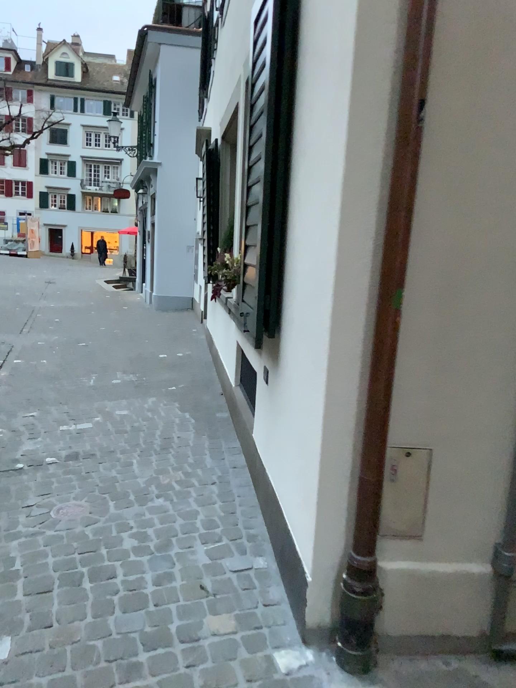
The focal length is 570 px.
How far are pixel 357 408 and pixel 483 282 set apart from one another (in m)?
0.52

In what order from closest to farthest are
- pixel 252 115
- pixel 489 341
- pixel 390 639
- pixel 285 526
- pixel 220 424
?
pixel 489 341
pixel 390 639
pixel 285 526
pixel 252 115
pixel 220 424

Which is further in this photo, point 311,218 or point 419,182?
point 311,218

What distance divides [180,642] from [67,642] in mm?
363

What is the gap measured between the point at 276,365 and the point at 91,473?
136 centimetres

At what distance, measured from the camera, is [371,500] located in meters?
1.71

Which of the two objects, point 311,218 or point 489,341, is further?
point 311,218

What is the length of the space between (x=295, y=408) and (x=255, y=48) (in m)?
1.46

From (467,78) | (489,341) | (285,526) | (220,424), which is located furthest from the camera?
(220,424)

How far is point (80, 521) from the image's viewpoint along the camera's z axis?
8.52 feet

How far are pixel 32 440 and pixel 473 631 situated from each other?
2.83 meters

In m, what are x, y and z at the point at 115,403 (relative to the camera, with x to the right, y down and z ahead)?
(-1.09, 0.52, 4.41)

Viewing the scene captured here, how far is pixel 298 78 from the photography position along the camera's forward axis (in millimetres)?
2145

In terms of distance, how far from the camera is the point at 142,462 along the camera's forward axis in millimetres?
3301

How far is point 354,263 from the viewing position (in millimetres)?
1615

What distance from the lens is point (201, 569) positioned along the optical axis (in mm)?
2242

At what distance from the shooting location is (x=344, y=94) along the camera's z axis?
1575mm

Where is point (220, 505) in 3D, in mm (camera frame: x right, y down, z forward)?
(-180, 830, 2799)

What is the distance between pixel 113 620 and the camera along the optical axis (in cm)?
193

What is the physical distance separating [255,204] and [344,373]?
1068 mm

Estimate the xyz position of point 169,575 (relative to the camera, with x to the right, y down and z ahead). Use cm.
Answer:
(-34, 92, 220)

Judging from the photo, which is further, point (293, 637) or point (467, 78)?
point (293, 637)

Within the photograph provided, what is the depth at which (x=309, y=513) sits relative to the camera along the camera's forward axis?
1904mm
